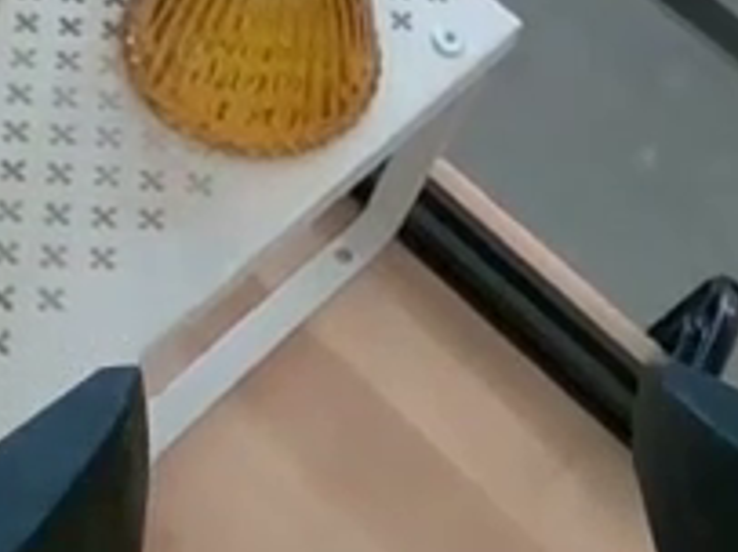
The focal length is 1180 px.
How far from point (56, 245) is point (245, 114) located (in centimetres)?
5.7

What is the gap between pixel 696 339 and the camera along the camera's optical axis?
447 mm

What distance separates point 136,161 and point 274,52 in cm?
4.4

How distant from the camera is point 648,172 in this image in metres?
1.640

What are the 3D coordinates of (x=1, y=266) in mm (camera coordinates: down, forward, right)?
(-2, 272, -86)

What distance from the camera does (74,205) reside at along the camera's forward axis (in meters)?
0.283

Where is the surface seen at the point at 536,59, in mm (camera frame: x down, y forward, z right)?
(-307, 1681, 233)

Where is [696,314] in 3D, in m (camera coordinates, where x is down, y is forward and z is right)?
(0.014, 0.457, 0.123)

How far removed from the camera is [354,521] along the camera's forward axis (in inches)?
16.07

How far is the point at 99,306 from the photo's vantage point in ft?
0.894

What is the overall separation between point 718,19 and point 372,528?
5.162 ft

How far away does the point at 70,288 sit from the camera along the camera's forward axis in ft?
0.895

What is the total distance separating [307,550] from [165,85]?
0.583 ft

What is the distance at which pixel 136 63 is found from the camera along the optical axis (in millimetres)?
297

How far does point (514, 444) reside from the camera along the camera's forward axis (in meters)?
0.435

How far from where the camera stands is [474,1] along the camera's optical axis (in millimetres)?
342

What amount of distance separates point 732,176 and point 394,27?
1.438 m
